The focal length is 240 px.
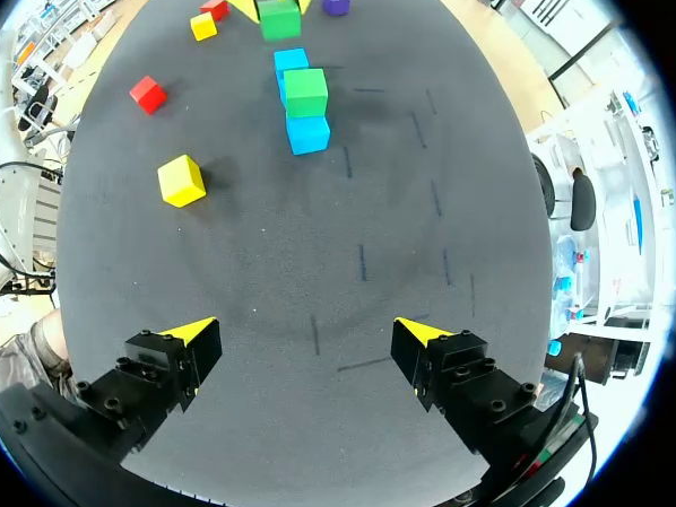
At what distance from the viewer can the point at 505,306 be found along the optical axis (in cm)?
22.2

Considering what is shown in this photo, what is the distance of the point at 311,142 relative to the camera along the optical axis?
180 millimetres

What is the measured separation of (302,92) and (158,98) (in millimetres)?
180

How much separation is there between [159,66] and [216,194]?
9.25 inches

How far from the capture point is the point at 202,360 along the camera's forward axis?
0.079 meters

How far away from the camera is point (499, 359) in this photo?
22.0 cm

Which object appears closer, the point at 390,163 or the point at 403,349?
the point at 403,349

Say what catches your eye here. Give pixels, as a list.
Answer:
- purple cube (335, 3)

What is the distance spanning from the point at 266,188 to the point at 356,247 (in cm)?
9.1

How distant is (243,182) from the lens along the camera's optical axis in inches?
7.35

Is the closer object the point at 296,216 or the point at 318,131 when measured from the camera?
the point at 318,131

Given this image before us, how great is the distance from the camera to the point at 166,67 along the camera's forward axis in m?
0.174

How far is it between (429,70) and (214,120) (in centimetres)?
26.6

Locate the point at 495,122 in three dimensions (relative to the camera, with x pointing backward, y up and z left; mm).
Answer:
(-234, 170, -219)

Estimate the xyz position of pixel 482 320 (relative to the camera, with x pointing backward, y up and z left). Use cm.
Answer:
(-21.6, -7.3, -15.5)

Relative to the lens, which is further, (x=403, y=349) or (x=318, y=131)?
(x=318, y=131)

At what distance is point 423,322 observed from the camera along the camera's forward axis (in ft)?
0.673

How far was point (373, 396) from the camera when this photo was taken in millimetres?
196
